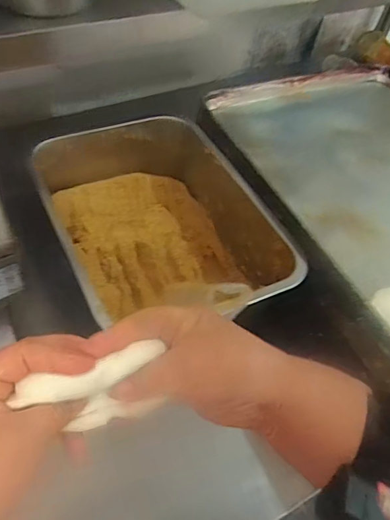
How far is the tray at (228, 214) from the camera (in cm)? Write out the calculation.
Edges: (32, 150), (305, 278)
True size ≈ 41.1 cm
Apparent size = sqrt((305 - 32)^2 + (278 - 150)^2) = 302 px
Focal length ≈ 450 px
Distance = focal length * true size / apparent size = 450 * 41.1 / 302 = 61.2 cm
